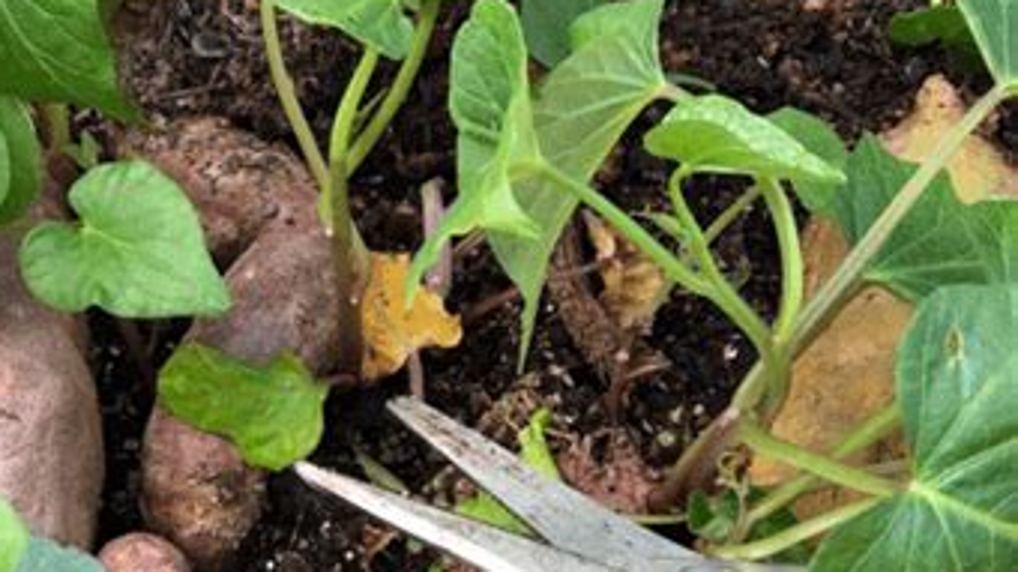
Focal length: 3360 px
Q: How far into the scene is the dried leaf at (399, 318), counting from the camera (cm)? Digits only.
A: 64.9
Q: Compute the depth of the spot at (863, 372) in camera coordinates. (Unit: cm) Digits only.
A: 64.9
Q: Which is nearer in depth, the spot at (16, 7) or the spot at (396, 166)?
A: spot at (16, 7)
